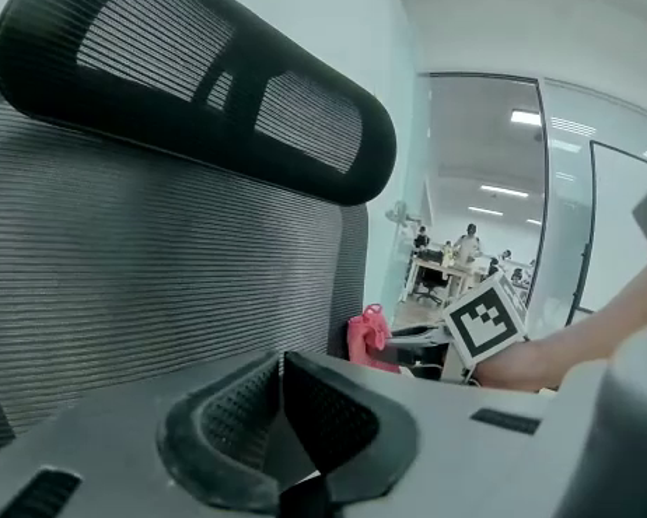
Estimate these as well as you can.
Seen from the camera, the headrest at column 184, row 65 lies at a depth of 3 inches.
Between the spot at pixel column 269, row 174 and the spot at pixel column 100, row 181, the one closer to the camera is the spot at pixel column 100, row 181.
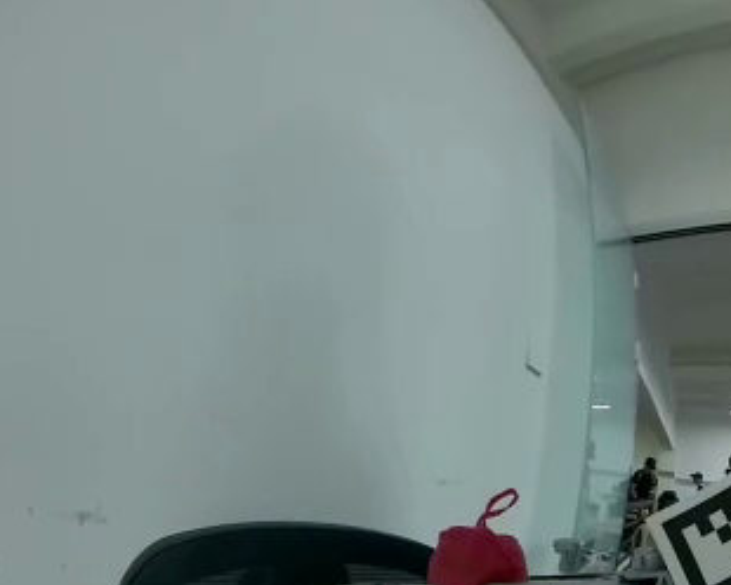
Seen from the camera, the red cloth at column 479, row 557 lies at a depth of 8 inches.
Between the spot at pixel column 446, row 546 and the spot at pixel column 102, row 300, the one closer to the camera is the spot at pixel column 446, row 546.
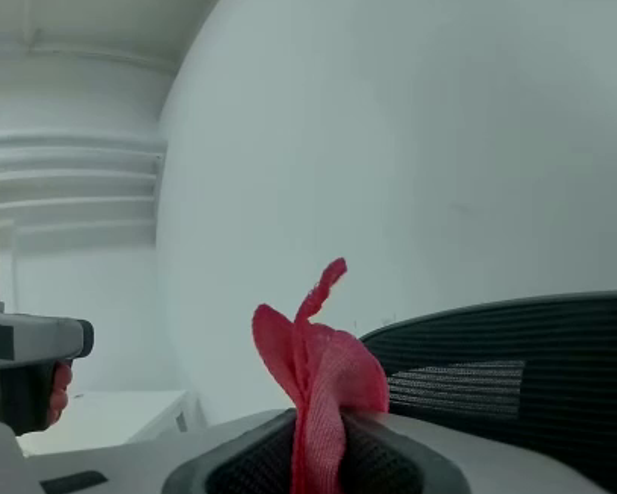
Seen from the camera, the red woven cloth at column 313, row 375 lies at a depth of 3 inches.
Between the spot at pixel column 249, row 328 and the spot at pixel column 317, row 276, the one closer to the camera is the spot at pixel column 317, row 276.
